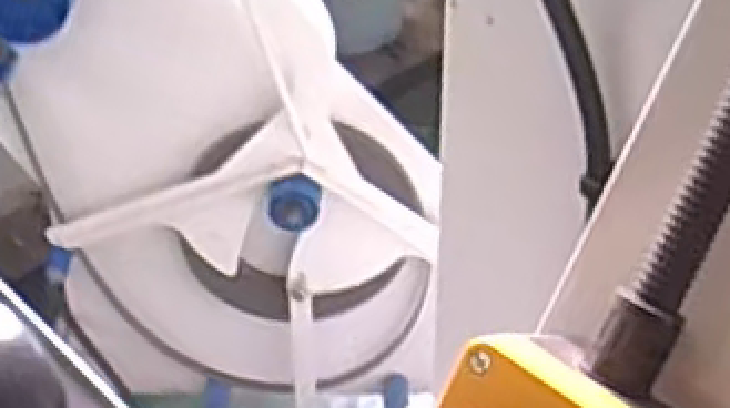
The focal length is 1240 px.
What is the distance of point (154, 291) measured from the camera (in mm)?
1797

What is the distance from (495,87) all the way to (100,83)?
82.8 cm

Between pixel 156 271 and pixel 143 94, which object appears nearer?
pixel 143 94

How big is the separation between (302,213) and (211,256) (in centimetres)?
17.3

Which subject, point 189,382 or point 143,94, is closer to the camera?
point 143,94

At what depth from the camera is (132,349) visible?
6.151 ft

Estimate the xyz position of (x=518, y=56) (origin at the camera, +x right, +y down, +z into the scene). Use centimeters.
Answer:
(10.0, -9.7, 85.3)

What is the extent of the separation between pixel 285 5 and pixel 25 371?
1046 mm

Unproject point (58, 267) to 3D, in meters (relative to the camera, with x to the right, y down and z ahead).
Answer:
(-0.430, 0.088, 1.711)

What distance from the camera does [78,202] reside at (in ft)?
5.586

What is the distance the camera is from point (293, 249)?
5.727 feet

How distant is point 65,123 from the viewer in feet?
5.326

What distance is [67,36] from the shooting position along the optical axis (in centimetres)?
153.0

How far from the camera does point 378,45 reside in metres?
2.550

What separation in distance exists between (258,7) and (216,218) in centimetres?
34.1

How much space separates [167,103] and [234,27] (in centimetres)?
15.5

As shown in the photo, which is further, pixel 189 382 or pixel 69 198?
pixel 189 382

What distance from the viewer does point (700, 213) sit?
0.396 metres

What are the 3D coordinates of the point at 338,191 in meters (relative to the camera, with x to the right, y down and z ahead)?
(-0.037, -0.016, 1.662)

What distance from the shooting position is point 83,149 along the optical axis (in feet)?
5.415

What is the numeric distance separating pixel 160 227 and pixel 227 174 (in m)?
0.141
